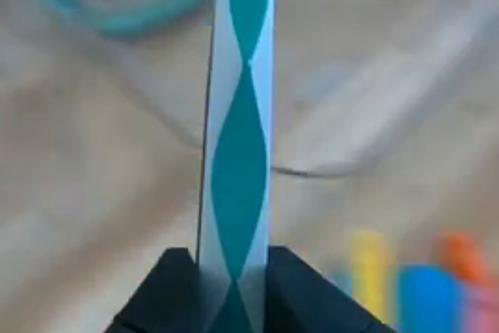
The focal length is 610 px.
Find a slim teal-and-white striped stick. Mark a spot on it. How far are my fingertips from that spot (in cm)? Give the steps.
Where the fingertips would meet: pixel (233, 278), depth ≈ 11.0 cm
Slim teal-and-white striped stick: pixel (237, 151), depth ≈ 9.8 cm
Ahead = object depth − fingertip depth = 9.8 − 11.0 = -1.2 cm
Right of the fingertips ≈ 0.0 cm
Down from the fingertips ≈ -2.3 cm
Straight-line distance = √(ahead² + right² + down²) = √((-1.2)² + 0.0² + (-2.3)²) = 2.6 cm
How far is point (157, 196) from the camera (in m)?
0.347
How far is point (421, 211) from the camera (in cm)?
33.8
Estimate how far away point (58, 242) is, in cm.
33.4
